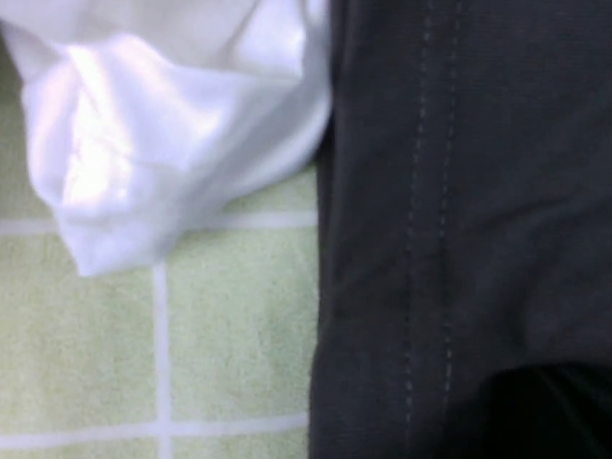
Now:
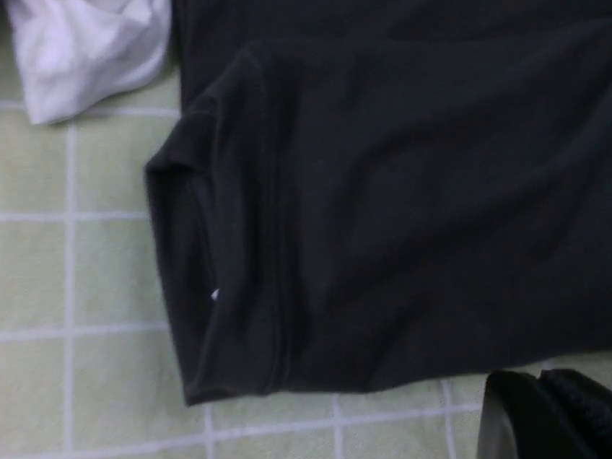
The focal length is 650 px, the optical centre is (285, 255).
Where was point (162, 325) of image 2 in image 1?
out of view
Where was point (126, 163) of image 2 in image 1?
[262, 325]
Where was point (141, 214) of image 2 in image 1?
[290, 421]
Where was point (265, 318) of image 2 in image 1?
out of view
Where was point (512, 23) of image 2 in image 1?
out of view
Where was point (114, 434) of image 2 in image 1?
out of view
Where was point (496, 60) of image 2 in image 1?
out of view
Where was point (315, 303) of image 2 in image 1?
out of view
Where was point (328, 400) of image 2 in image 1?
out of view
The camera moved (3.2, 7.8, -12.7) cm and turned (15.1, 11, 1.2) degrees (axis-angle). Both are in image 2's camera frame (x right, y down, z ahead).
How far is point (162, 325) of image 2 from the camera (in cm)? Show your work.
Same point in image 1: out of view, so can't triangulate
Depth by eye ≈ 23.3 cm
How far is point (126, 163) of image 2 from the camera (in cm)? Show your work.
Same point in image 1: (262, 325)
Lens distortion: small
With the camera's turn undone = (262, 325) rotated by (-15.1, -11, -1.2) degrees = (131, 515)
Shift in y = 515 - 163 = 352 px
Pixels from centre = 515 - 255 = 260 px
Depth = (focal length · move down - pixels from centre · move ahead) / shift = (650 · 7.8 - 260 · (-12.7)) / 352 = (5070 - (-3302)) / 352 = 8372 / 352 = 23.8 cm
